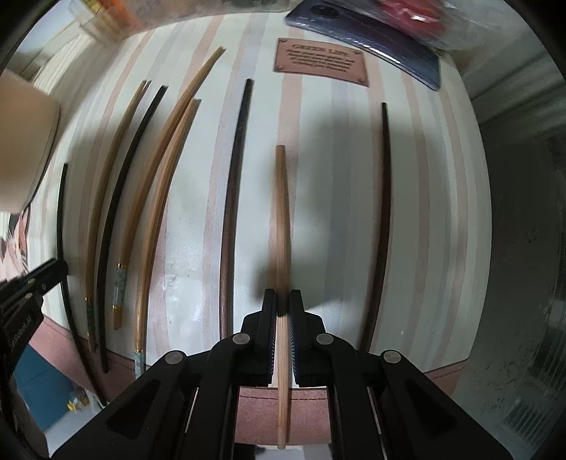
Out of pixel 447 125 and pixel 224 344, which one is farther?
pixel 447 125

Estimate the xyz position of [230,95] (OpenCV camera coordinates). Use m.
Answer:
(-0.039, -0.104, 0.132)

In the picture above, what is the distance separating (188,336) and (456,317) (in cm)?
21.9

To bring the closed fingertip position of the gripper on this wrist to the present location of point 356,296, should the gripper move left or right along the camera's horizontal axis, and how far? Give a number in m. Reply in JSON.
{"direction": "right", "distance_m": 0.046}

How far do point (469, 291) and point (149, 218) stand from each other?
269 millimetres

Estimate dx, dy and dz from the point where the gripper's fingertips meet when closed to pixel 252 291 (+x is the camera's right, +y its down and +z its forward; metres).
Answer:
(-0.021, -0.004, 0.002)

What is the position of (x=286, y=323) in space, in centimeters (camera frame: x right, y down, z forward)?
(0.1, 5.2, 12.6)

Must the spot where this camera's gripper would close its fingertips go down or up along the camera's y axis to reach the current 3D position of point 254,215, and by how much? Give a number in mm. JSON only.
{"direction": "up", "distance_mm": 50}

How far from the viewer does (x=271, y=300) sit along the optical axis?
0.355ft

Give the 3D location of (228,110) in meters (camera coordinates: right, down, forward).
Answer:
(-0.039, -0.089, 0.132)

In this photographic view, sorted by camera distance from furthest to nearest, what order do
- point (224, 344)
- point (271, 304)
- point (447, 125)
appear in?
point (447, 125) → point (271, 304) → point (224, 344)

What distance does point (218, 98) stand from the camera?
0.431 feet

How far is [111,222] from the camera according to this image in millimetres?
124

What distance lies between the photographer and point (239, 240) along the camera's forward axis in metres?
0.131

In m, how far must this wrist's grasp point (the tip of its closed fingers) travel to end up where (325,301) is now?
0.026

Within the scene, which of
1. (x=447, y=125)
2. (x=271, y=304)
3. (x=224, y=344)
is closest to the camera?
(x=224, y=344)

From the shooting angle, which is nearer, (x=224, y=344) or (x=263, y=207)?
(x=224, y=344)

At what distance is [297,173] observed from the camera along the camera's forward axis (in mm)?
135

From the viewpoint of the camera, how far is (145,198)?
0.127m

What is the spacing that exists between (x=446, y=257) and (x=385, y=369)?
132mm

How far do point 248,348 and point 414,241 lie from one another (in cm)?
13.2

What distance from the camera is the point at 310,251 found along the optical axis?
0.441 ft

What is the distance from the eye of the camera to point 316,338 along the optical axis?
0.077 m

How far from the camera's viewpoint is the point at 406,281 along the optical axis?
0.138 meters

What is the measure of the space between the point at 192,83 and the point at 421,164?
0.626 ft

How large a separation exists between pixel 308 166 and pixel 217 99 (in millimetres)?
84
